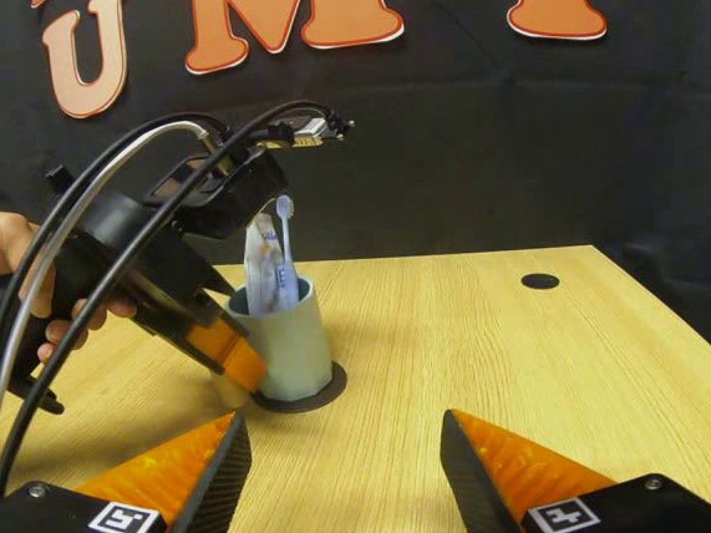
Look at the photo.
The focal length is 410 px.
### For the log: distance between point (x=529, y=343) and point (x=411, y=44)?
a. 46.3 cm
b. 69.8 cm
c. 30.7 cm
a

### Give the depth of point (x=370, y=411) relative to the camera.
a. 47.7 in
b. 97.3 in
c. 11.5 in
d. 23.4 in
c

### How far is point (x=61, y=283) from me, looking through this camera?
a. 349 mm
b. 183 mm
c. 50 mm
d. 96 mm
b

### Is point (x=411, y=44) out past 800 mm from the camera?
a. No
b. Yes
a

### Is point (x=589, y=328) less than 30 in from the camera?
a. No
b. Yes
b

